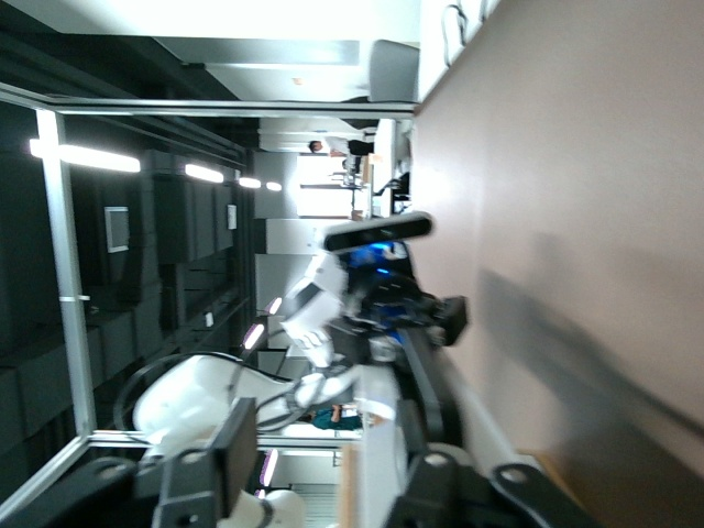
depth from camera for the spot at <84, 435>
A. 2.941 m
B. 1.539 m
B
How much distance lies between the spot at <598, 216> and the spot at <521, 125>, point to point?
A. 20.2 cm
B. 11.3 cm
A
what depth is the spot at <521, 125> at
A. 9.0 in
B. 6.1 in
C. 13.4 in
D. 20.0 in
D
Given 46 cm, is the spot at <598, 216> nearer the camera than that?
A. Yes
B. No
A
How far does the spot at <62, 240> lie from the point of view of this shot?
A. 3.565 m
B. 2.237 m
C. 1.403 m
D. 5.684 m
C
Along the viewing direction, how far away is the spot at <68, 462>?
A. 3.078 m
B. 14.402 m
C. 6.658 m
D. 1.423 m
D
